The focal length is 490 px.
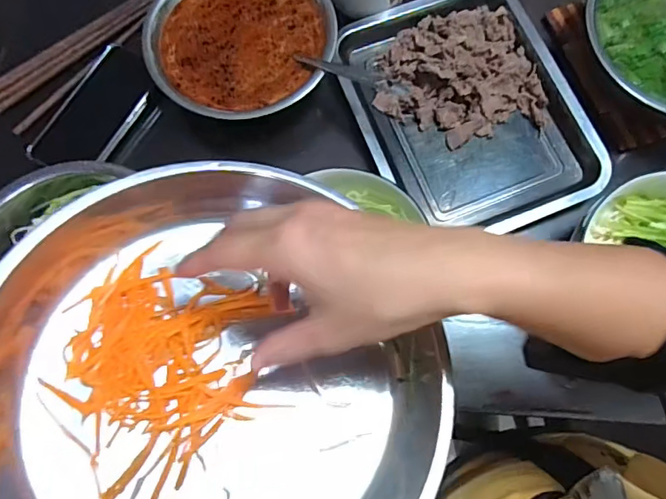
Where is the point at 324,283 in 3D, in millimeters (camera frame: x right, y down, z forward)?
(-4, 16, 236)

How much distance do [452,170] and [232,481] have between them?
1.270ft

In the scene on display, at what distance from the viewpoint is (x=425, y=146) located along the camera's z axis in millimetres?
563

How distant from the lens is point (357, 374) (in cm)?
35.5

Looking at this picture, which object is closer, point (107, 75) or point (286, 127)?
point (107, 75)

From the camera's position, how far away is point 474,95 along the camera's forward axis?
537mm

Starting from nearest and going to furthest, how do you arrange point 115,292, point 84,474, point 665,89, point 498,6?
point 84,474 → point 115,292 → point 665,89 → point 498,6

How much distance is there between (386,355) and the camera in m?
0.363

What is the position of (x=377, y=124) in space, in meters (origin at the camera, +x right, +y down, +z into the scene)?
(0.052, -0.144, 0.563)

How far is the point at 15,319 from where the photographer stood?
36.6 centimetres

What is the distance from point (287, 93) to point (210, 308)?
28.2 cm

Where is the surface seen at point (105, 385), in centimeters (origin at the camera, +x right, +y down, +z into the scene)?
(-13.7, 8.2, 31.4)

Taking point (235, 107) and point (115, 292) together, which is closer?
point (115, 292)

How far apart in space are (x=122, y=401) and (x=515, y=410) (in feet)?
1.246

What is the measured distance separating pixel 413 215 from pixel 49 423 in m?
0.318

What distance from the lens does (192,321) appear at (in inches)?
13.26

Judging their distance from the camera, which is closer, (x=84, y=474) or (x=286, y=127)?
(x=84, y=474)

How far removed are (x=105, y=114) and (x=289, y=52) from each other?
0.233m

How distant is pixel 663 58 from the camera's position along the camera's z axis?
1.705 ft

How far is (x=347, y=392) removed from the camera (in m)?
0.351

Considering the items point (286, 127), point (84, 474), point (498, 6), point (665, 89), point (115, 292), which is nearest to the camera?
point (84, 474)

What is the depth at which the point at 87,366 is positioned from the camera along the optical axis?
1.038ft

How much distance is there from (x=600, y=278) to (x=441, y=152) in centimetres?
35.0
